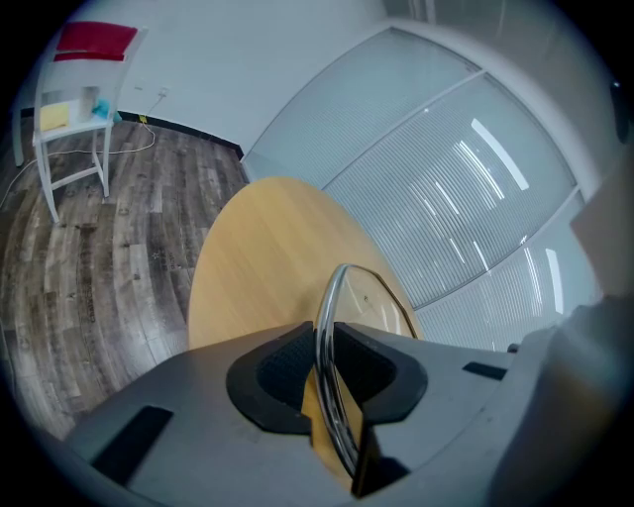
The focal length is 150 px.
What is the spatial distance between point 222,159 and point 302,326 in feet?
6.187

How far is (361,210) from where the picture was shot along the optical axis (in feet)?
3.163

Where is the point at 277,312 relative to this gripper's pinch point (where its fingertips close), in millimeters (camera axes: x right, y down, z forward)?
(-54, 13, 42)

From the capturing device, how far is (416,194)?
786 millimetres

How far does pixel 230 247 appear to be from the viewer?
0.149m

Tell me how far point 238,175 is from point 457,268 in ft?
6.626

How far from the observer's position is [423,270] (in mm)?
806

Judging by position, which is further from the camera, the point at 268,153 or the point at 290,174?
the point at 268,153

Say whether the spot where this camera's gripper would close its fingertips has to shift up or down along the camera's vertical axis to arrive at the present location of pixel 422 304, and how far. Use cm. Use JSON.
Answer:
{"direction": "down", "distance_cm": 28.9}

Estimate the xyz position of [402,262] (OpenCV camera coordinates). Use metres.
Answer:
(0.517, 0.074, 0.864)

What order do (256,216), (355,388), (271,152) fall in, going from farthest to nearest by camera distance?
(271,152), (256,216), (355,388)

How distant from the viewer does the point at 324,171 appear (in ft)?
3.487

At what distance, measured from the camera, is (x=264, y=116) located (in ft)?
4.092

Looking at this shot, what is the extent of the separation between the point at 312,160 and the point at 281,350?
1.303 meters

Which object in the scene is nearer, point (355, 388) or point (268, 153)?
point (355, 388)

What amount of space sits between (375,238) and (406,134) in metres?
0.742

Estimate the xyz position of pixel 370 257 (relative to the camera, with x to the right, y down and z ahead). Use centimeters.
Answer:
(21.1, 2.9, 60.0)

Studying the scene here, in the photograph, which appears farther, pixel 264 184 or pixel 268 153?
pixel 268 153

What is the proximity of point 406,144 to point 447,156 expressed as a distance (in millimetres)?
271

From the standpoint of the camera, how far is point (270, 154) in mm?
1324

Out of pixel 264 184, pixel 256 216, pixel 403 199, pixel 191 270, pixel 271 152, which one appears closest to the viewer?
pixel 256 216

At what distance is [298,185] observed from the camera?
0.422 metres

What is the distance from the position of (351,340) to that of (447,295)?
102.1 cm

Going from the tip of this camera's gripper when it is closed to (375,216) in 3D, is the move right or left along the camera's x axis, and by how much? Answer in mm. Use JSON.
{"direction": "right", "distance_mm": 353}

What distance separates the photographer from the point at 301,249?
0.256 metres

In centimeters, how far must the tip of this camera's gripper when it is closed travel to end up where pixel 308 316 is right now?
8.0

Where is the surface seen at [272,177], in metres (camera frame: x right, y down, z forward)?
(-0.110, -0.171, 0.317)
